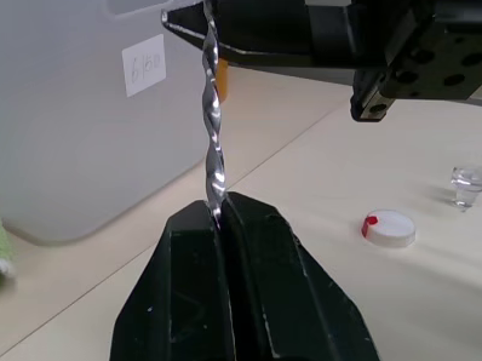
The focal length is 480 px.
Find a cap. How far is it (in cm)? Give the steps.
Location: (388, 228)
Edges: (362, 223), (414, 234)
Apparent size = sqrt((414 - 362)**2 + (234 - 223)**2) = 53 px
Actual size ~ 3.9 cm
Distance = focal length * actual size / apparent size = 480 * 3.9 / 53 = 35.3 cm
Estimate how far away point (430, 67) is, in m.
0.149
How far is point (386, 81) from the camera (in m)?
0.163
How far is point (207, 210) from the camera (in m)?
0.085
